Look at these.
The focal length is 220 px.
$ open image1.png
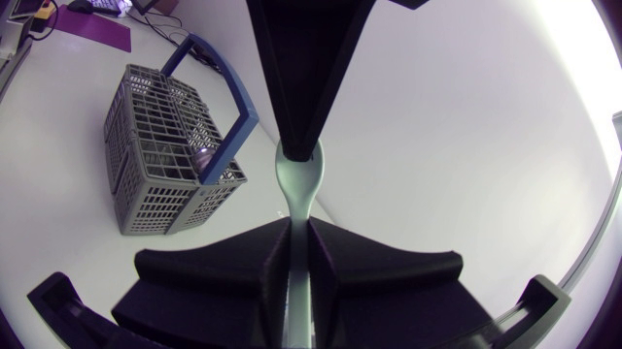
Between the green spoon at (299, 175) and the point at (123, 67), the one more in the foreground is the green spoon at (299, 175).
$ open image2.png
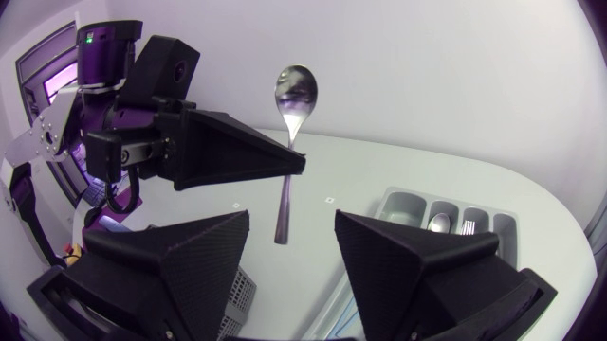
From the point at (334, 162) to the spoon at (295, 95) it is 46.6 centimetres.
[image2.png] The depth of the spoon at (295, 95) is 13.5 centimetres.
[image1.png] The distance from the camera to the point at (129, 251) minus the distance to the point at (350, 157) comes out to -55.3 centimetres.
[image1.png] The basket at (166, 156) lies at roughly 19.4 centimetres from the camera.
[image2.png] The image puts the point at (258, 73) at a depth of 74.2 centimetres.
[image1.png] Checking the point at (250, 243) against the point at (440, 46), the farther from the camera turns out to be the point at (440, 46).
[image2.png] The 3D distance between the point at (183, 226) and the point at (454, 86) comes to 58.3 centimetres.
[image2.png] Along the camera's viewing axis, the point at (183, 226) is 7.1 centimetres out.
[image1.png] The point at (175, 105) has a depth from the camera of 26.3 centimetres.
